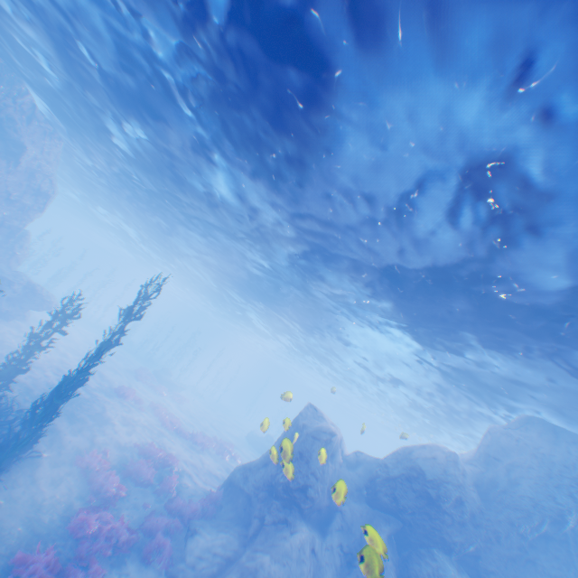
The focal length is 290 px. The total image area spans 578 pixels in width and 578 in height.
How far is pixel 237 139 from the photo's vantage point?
10516 millimetres

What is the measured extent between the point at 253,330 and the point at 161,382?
673 inches

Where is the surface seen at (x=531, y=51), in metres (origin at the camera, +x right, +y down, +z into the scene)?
(3.93, -3.85, 4.68)

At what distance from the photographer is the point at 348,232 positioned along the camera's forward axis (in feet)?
37.3

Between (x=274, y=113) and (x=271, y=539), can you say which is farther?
(x=271, y=539)

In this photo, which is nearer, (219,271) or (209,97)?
(209,97)

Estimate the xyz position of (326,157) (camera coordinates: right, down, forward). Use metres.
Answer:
(1.15, -4.04, 8.89)

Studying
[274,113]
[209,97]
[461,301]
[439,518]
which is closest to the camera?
[274,113]

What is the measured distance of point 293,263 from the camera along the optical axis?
1664 cm

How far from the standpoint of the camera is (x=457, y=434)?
2809cm

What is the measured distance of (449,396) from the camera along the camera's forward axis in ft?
67.2

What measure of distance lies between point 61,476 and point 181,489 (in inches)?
220

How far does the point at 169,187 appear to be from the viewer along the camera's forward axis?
17797 mm

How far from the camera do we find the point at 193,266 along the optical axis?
1293 inches

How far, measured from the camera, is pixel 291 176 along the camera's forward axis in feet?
34.6

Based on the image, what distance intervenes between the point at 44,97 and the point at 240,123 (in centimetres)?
1596

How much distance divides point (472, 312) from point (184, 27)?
1321 centimetres

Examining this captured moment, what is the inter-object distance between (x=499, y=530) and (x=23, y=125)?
3414 centimetres

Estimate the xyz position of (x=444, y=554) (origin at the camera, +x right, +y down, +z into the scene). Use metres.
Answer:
(6.39, 10.91, 11.85)

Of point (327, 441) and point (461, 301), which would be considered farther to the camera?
point (327, 441)

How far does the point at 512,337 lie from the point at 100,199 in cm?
3700

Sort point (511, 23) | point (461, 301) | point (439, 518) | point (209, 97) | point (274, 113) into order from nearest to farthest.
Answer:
1. point (511, 23)
2. point (274, 113)
3. point (209, 97)
4. point (461, 301)
5. point (439, 518)

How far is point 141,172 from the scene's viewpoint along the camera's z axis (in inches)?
726
